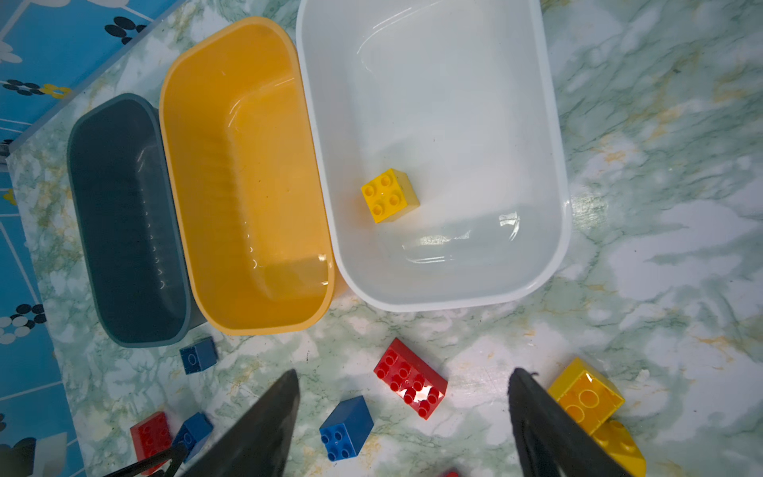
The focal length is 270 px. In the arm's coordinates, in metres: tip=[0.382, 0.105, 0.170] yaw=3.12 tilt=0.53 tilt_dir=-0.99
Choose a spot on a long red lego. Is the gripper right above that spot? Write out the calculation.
Long red lego: at (409, 376)
Spot straight below the gripper: (441, 305)
Error right in the image ~ -0.038 m
Error up in the image ~ -0.080 m
Image right, in the arm's axes = (cos(yaw), sin(yaw)) = (cos(3.12), sin(3.12)) = (-1.000, 0.022)
Image up, in the arm's axes = (-sin(yaw), cos(yaw)) = (-0.022, -1.000)
Move = error right * image right + error up * image up = -0.038 * (-1.000, 0.022) + (-0.080) * (-0.022, -1.000) = (0.040, 0.079) m
Target = tip + move = (0.382, 0.105) + (0.040, 0.079) = (0.422, 0.184) m
Distance to move = sqrt(0.040**2 + 0.079**2) = 0.089 m
Lined up (within 0.02 m)? 0.089 >= 0.02, so no
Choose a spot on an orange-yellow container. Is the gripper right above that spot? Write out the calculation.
Orange-yellow container: at (266, 280)
Spot straight below the gripper: (441, 305)
Error right in the image ~ -0.214 m
Error up in the image ~ -0.010 m (measured in the arm's xy plane; from this camera angle, the point appears above the landing spot)
Image right, in the arm's axes = (cos(yaw), sin(yaw)) = (cos(3.12), sin(3.12)) = (-1.000, 0.022)
Image up, in the arm's axes = (-sin(yaw), cos(yaw)) = (-0.022, -1.000)
Move = error right * image right + error up * image up = -0.214 * (-1.000, 0.022) + (-0.010) * (-0.022, -1.000) = (0.214, 0.005) m
Target = tip + move = (0.382, 0.105) + (0.214, 0.005) = (0.596, 0.110) m
Distance to move = sqrt(0.214**2 + 0.005**2) = 0.214 m
Lined up (within 0.02 m)? 0.214 >= 0.02, so no
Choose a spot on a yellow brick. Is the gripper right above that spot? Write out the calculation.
Yellow brick: at (388, 192)
Spot straight below the gripper: (441, 305)
Error right in the image ~ -0.047 m
Error up in the image ~ 0.076 m
Image right, in the arm's axes = (cos(yaw), sin(yaw)) = (cos(3.12), sin(3.12)) = (-1.000, 0.022)
Image up, in the arm's axes = (-sin(yaw), cos(yaw)) = (-0.022, -1.000)
Move = error right * image right + error up * image up = -0.047 * (-1.000, 0.022) + 0.076 * (-0.022, -1.000) = (0.045, -0.077) m
Target = tip + move = (0.382, 0.105) + (0.045, -0.077) = (0.427, 0.028) m
Distance to move = sqrt(0.045**2 + (-0.077)**2) = 0.089 m
Lined up (within 0.02 m)? 0.089 >= 0.02, so no
